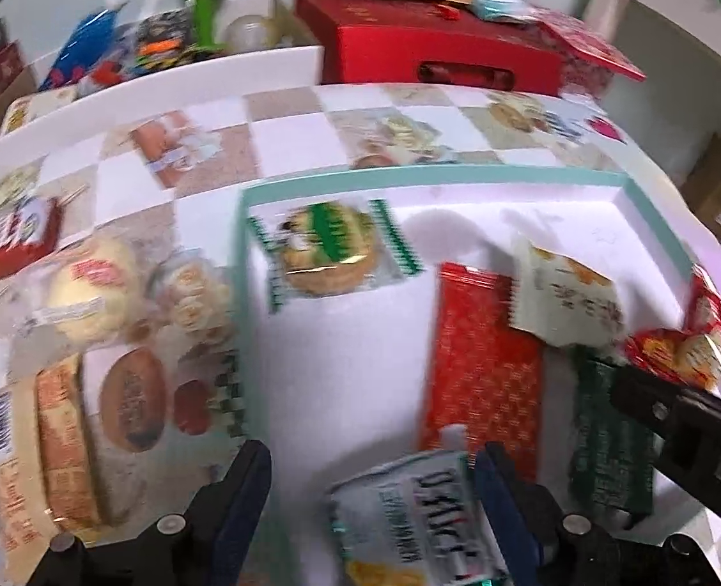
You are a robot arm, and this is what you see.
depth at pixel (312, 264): 0.185 meters
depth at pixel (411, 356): 0.183 meters
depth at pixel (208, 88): 0.302 meters
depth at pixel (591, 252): 0.236 meters
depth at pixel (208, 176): 0.246 meters
